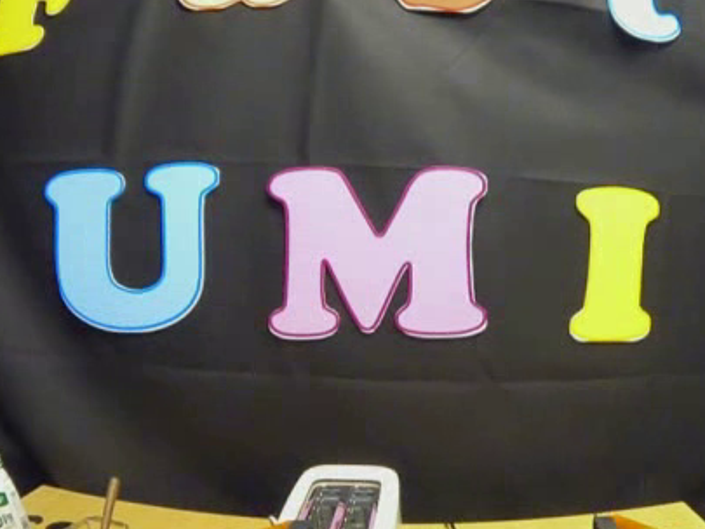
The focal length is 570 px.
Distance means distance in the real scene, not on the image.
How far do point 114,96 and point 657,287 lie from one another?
1051 millimetres

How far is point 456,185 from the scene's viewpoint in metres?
0.901

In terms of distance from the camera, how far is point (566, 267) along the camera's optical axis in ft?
2.943

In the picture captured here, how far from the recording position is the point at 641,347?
2.931 ft

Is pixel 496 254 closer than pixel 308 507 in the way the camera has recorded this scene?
No

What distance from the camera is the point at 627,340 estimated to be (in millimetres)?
894

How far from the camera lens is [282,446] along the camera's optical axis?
90.1 centimetres

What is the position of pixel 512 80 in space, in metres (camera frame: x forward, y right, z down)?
(0.906, 0.269, -0.367)

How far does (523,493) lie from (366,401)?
0.342 meters

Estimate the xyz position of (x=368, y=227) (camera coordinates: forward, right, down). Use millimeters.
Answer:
(903, 24, -68)

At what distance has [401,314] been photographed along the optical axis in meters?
0.899

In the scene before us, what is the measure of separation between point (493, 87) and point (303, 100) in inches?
12.79

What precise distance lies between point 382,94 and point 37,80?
66.7 cm

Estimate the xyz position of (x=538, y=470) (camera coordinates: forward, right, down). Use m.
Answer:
(0.888, 0.316, 0.414)

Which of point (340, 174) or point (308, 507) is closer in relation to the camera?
point (308, 507)

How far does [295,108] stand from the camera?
35.85 inches

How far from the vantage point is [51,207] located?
2.962 ft

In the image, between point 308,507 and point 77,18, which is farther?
point 77,18

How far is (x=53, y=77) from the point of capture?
2.964 feet

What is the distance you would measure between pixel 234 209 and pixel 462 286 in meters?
0.399

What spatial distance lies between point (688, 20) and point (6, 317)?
4.868 feet
